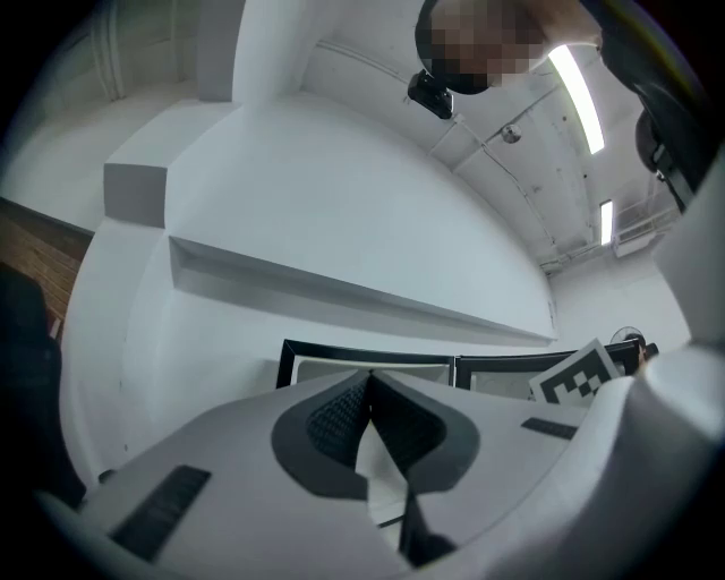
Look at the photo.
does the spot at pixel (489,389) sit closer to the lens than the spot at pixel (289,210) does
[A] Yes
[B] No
[A]
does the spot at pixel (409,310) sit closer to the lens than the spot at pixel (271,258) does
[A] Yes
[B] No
[B]
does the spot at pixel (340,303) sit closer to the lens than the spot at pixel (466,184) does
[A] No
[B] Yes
[B]
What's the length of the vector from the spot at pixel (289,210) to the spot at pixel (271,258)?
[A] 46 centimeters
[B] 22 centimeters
[B]
